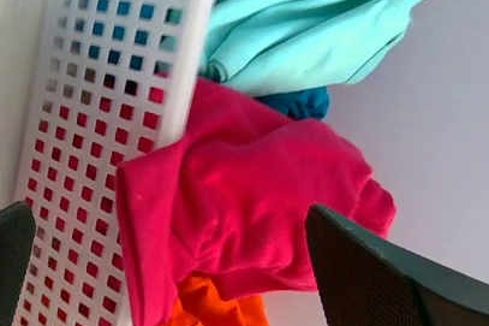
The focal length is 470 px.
- Horizontally speaking, is the white tub at column 113, row 104 right of the tool tip?
- No.
